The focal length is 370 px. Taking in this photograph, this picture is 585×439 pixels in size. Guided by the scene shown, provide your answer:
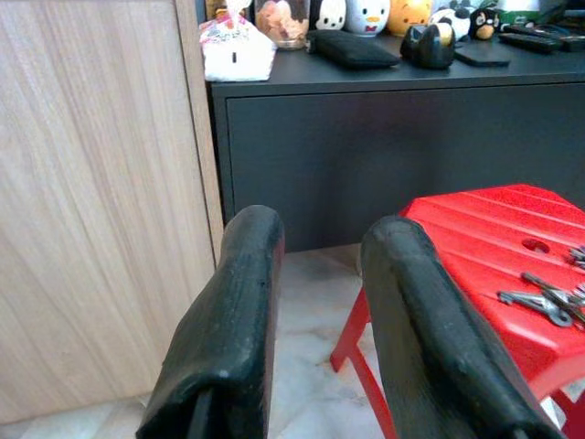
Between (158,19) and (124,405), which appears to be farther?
(124,405)

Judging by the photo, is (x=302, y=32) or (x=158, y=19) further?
(x=302, y=32)

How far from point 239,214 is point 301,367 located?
78.7 cm

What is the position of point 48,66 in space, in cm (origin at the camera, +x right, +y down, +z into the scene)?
(-21.6, -13.2, 32.9)

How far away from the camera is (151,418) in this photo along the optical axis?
5.6cm

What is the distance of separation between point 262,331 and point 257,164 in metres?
0.582

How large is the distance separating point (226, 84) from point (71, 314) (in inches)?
15.31

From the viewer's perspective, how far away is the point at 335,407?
0.749 metres

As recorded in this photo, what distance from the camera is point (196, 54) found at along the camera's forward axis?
35.0 centimetres

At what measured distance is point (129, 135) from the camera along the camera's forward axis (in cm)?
38.3

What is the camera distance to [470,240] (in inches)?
18.72

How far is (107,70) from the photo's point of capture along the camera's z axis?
0.342 meters

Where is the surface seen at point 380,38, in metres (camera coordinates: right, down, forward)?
(0.197, -0.405, 0.853)

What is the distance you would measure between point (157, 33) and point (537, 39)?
829 millimetres

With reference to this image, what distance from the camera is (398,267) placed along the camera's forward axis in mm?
76

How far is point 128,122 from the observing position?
14.73 inches

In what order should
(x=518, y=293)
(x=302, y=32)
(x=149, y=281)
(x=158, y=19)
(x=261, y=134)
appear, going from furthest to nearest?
(x=302, y=32) > (x=261, y=134) > (x=149, y=281) > (x=518, y=293) > (x=158, y=19)

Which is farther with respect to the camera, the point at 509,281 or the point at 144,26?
the point at 509,281

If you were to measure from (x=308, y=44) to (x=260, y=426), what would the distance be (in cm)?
74.6

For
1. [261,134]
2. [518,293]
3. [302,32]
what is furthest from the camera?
[302,32]

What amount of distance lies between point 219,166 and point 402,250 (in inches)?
22.00

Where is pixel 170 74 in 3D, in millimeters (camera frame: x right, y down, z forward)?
(-118, -135, 356)

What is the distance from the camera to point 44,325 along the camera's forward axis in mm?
515
